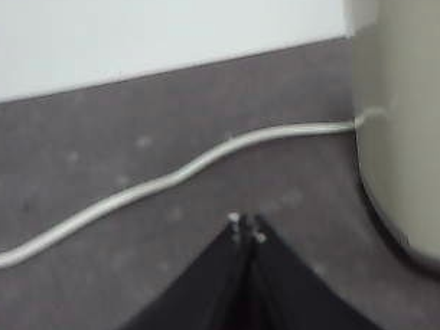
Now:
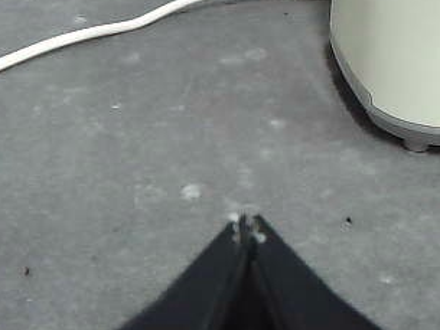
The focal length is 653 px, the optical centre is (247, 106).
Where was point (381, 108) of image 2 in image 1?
[418, 246]
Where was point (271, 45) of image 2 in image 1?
[306, 187]
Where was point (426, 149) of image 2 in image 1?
out of view
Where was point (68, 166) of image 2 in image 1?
out of view
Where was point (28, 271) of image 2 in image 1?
out of view
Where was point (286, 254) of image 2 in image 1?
on the gripper
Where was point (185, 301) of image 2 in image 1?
on the gripper
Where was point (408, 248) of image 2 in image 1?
out of view
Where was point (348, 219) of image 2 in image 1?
out of view
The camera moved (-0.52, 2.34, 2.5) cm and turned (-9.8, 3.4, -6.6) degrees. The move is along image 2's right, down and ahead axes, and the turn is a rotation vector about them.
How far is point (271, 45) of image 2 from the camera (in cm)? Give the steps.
Same point in image 1: (306, 187)
Lens distortion: small
With the camera's turn undone = (306, 187) rotated by (9.8, -3.4, 6.6) degrees = (264, 79)
Disparity in y = 79 − 45 = 34 px
Pixels from centre = 79 − 106 = -27 px
Depth = (focal length × move down − pixels from centre × move ahead) ÷ disparity = (653 × 2.34 − (-27) × 2.5) ÷ 34 = (1528.02 − (-67.5)) ÷ 34 = 1595.52 ÷ 34 = 46.9 cm
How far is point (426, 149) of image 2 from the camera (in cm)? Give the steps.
Same point in image 1: out of view, so can't triangulate
Depth ≈ 35.3 cm
